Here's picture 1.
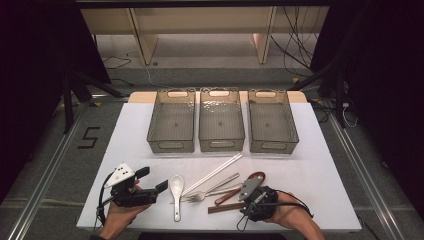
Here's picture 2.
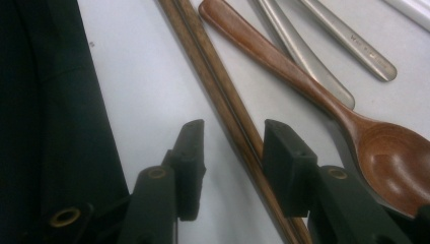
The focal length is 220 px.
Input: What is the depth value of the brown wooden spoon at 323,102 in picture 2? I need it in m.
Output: Roughly 0.123 m from the viewpoint.
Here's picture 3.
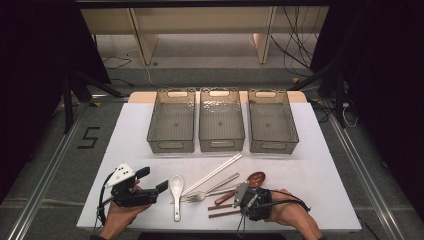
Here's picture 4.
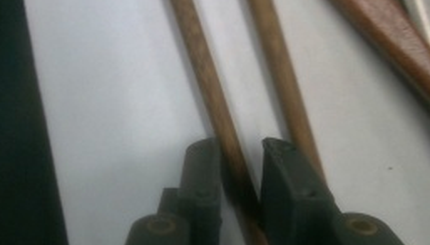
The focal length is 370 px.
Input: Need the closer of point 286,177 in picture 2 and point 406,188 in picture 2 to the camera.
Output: Closer: point 286,177 in picture 2
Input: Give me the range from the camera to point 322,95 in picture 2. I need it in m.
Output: Around 0.123 m.
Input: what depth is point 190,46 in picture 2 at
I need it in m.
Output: Roughly 0.131 m from the viewpoint.
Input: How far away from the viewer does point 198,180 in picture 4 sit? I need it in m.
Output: Approximately 0.077 m.
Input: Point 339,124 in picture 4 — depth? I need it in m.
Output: Looks like 0.116 m.
